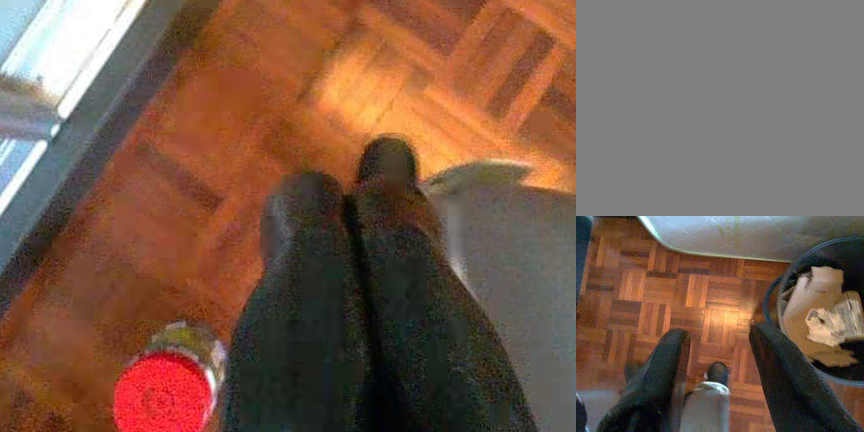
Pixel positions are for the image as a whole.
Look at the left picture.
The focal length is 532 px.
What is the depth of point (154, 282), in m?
0.622
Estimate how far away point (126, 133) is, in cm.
60.9
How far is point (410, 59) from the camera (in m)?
0.615
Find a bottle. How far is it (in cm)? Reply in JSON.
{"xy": [162, 395], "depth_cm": 48.8}
